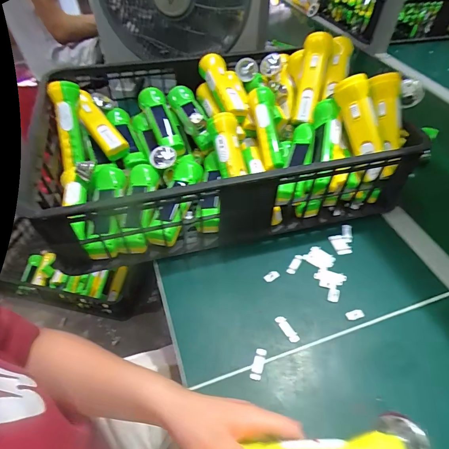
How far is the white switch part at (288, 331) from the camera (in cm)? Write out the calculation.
Opposite edges: (277, 316), (297, 342)
True size ≈ 4.3 cm
Size in pixels = √((297 - 277)² + (342 - 316)²) = 33 px
Focal length ≈ 320 px
Distance = focal length × true size / size in pixels = 320 × 4.3 / 33 = 41.7 cm
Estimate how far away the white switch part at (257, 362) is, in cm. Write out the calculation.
Opposite edges: (262, 348), (253, 380)
True size ≈ 4.0 cm
Size in pixels = √((262 - 253)² + (380 - 348)²) = 33 px
Distance = focal length × true size / size in pixels = 320 × 4.0 / 33 = 38.8 cm
